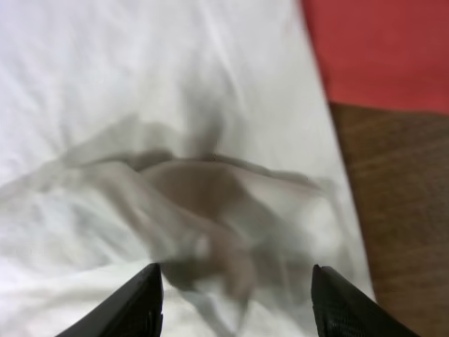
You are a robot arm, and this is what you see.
Measured from the fingertips, the white cloth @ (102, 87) is 9.1 cm away.
Compared with the jaws, the red garment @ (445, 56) is off to the right.
The fingertips would draw even with the red garment after a forward move of 2.0 cm.
On the wrist cam picture, the red garment is away from where the fingers aim, vertically, by 6.4 cm up.
